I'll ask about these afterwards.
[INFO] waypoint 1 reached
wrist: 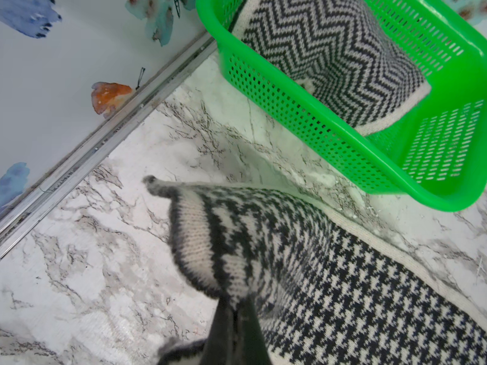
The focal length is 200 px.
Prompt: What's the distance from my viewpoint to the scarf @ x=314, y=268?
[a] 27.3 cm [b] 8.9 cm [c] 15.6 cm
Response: a

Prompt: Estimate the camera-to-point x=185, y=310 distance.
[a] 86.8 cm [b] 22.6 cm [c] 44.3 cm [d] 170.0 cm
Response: b

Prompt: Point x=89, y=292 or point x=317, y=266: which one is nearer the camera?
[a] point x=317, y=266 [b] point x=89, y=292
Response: b

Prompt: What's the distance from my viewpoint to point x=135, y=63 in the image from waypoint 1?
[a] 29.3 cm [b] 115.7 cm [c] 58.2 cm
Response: a

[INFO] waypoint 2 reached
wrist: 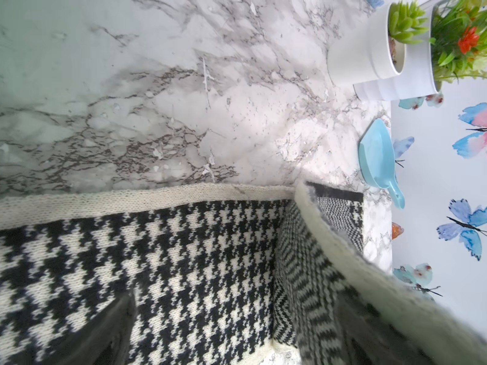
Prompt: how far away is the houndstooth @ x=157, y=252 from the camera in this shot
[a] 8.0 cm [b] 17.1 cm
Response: b

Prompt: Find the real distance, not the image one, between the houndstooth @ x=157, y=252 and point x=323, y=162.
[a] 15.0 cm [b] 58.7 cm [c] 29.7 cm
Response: c

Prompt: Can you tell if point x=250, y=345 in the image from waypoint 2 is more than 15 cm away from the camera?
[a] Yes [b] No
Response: a

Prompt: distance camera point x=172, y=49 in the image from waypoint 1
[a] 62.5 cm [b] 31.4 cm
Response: b

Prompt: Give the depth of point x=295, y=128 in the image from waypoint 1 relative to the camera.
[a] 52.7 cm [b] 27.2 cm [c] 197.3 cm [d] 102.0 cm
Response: b

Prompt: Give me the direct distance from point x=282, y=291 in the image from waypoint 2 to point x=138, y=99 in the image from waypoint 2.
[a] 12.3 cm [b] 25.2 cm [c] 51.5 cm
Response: b

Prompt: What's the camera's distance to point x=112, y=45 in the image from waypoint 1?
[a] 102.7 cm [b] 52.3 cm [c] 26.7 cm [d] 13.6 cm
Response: c

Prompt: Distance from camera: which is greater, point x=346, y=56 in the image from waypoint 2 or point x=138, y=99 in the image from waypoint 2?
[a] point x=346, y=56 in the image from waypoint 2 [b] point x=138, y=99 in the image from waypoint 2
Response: a

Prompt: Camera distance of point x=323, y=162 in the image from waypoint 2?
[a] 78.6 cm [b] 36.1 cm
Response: b

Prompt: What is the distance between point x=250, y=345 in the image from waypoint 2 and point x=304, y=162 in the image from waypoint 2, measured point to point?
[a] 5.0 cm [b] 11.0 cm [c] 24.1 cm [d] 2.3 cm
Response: c

